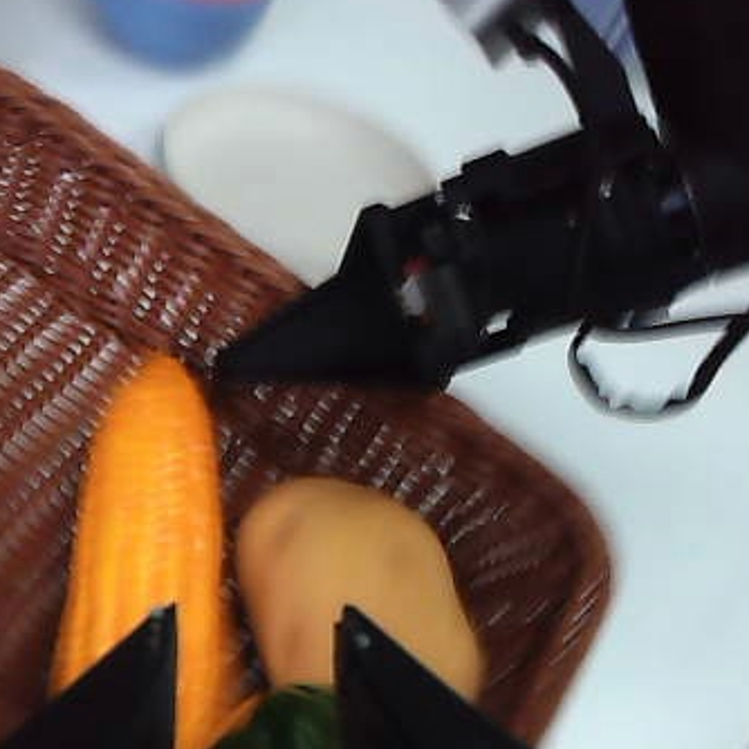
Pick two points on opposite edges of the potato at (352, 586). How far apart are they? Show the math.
Real size ≈ 7.4 cm
Edge pixels: (238, 580), (455, 593)
Size in pixels = sqrt((455 - 238)^2 + (593 - 580)^2) = 217 px
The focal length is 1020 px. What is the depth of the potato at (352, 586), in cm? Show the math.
Depth = focal length * real size / size in pixels = 1020 * 7.4 / 217 = 34.8 cm
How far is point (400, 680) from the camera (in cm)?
10.6
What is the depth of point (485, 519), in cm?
39.8
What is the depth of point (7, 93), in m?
0.400
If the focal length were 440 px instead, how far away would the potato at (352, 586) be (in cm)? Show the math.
Depth = focal length * real size / size in pixels = 440 * 7.4 / 217 = 15.0 cm
